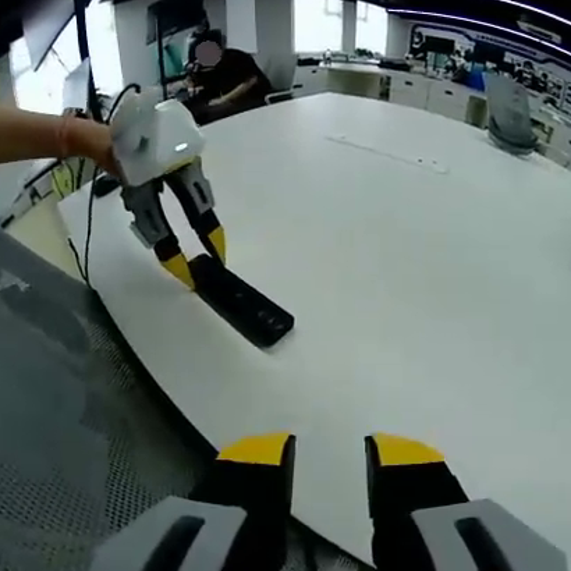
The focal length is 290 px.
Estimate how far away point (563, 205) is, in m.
0.496
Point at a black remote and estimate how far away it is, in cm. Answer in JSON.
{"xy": [263, 322], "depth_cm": 26.8}
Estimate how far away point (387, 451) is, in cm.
9.0
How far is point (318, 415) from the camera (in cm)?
22.5
